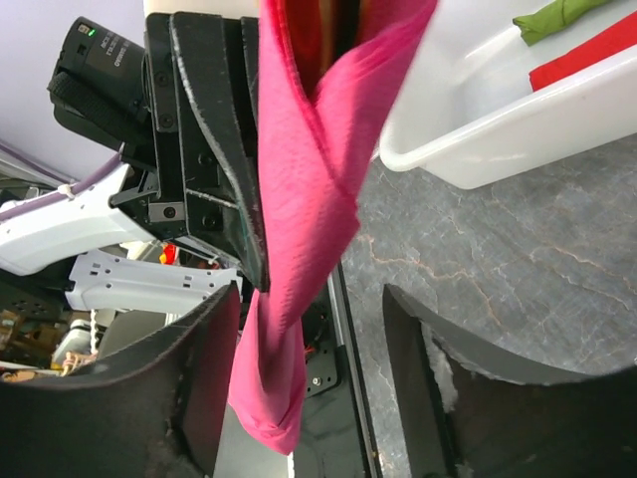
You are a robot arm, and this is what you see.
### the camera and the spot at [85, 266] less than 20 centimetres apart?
no

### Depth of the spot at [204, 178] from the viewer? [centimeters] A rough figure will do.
18 centimetres from the camera.

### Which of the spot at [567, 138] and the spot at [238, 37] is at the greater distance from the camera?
The spot at [567, 138] is the farther one.

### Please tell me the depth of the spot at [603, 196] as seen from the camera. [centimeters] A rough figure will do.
It's roughly 37 centimetres from the lens.

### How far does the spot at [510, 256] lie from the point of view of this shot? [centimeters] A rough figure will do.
The spot at [510, 256] sits about 41 centimetres away.

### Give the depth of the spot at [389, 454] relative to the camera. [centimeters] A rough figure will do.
The spot at [389, 454] sits about 42 centimetres away.

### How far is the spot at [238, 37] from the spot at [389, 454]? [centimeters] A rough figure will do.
Close to 43 centimetres.

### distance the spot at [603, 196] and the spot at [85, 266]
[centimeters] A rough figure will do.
Close to 54 centimetres.

